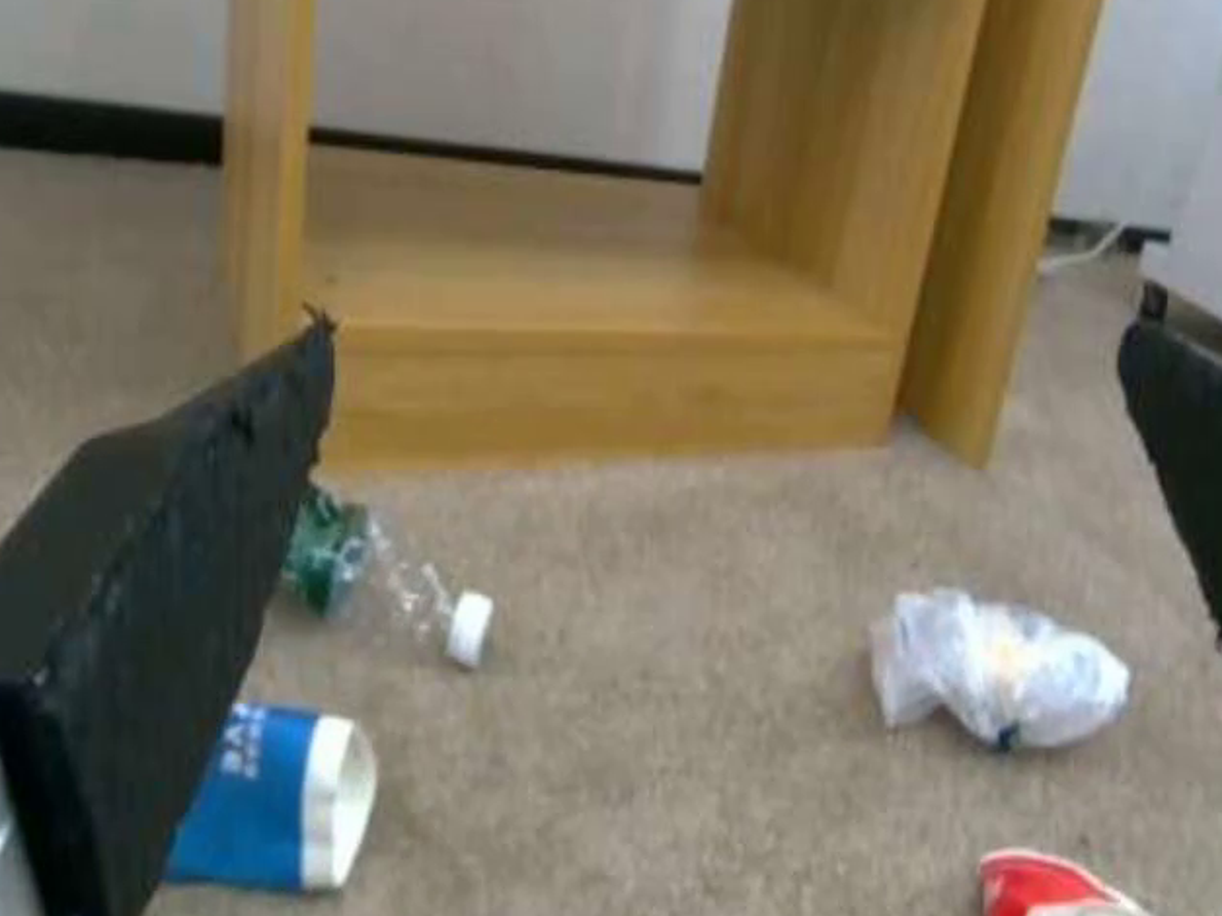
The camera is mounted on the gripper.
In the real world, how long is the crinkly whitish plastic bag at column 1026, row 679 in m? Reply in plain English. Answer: The physical length of the crinkly whitish plastic bag at column 1026, row 679 comes to roughly 0.161 meters.
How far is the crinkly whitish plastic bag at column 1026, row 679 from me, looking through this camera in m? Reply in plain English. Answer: The crinkly whitish plastic bag at column 1026, row 679 lies at roughly 0.594 meters from the camera.
